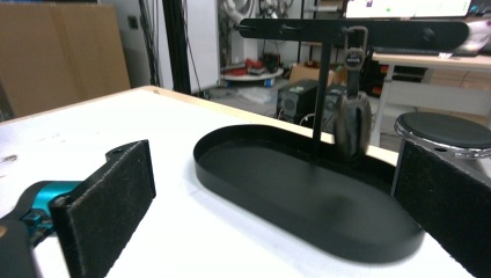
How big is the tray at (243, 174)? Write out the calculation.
Real size ≈ 28.8 cm
Opposite edges: (196, 143), (423, 234)
Size in the image = √((423 − 196)² + (234 − 143)²) = 245 px
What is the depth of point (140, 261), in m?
0.231
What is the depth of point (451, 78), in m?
1.728
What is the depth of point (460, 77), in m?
1.698
